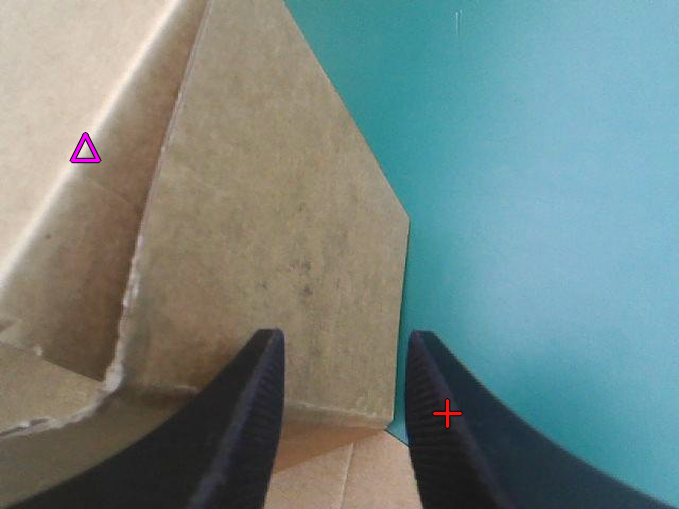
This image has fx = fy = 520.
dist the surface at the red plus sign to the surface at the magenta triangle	75 millimeters
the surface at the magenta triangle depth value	91 millimeters
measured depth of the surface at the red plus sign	86 millimeters
